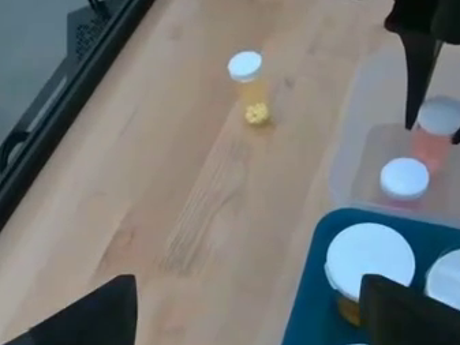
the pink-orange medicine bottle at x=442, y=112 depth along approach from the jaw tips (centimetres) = 18.0
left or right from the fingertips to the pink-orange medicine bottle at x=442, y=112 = right
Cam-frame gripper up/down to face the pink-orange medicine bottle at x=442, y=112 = up
